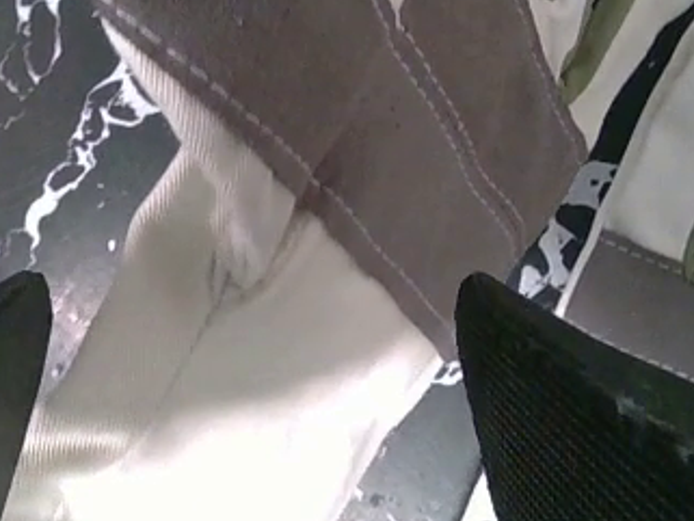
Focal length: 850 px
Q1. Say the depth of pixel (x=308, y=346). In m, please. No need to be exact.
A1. ~0.18 m

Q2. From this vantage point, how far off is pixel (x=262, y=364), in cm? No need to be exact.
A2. ~17 cm

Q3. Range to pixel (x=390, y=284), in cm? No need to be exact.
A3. ~19 cm

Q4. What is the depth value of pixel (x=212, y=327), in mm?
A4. ~156 mm

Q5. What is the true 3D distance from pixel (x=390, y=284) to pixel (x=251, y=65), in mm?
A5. ~72 mm

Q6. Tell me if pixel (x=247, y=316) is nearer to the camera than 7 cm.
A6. no

